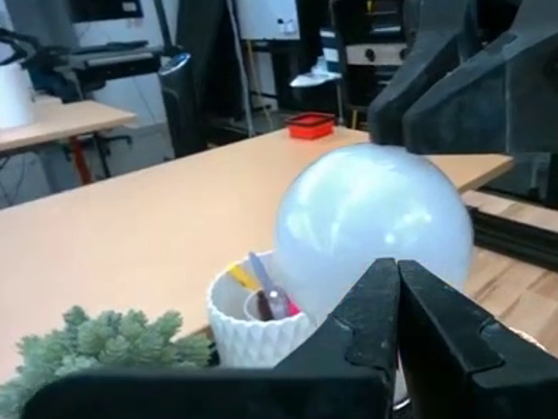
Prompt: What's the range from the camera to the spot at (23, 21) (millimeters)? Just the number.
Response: 3617

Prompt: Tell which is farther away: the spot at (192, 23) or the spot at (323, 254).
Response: spot at (192, 23)

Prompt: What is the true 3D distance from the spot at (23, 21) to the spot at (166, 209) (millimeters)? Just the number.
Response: 3400

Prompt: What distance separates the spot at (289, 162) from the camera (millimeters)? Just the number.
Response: 1195

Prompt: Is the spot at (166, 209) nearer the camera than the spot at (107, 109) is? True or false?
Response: True.

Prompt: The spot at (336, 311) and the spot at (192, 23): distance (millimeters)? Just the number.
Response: 4240

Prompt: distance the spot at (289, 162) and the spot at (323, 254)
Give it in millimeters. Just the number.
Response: 1087

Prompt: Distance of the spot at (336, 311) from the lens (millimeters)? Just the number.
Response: 76

